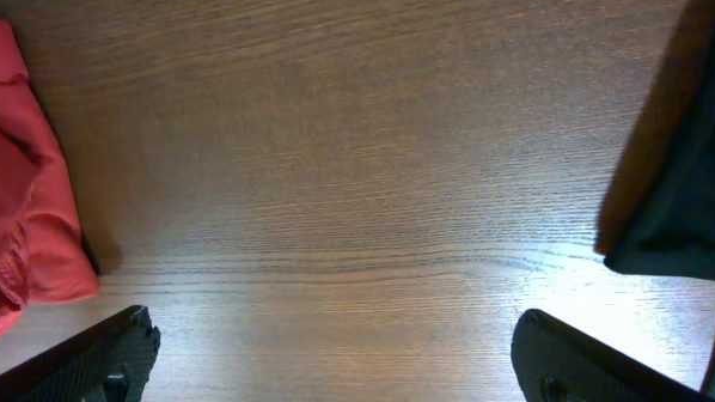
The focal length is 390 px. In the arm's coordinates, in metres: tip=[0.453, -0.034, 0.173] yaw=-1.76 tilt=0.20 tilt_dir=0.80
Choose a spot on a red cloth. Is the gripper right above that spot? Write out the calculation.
Red cloth: pixel (22, 263)
Spot straight below the gripper: (378, 153)
Error right in the picture ≈ -0.271 m
Error up in the picture ≈ -0.091 m
Picture right, in the arm's axes = (cos(yaw), sin(yaw)) = (cos(-1.76), sin(-1.76)) = (-0.188, -0.982)
Picture up, in the arm's axes = (-sin(yaw), cos(yaw)) = (0.982, -0.188)
Move = error right × picture right + error up × picture up = -0.271 × (-0.188, -0.982) + (-0.091) × (0.982, -0.188) = (-0.038, 0.283) m
New position = tip + move = (0.453, -0.034) + (-0.038, 0.283) = (0.415, 0.249) m
Length of the move = √((-0.038)² + 0.283²) = 0.286 m
Lined up (within 0.02 m)? 0.286 ≥ 0.02, so no
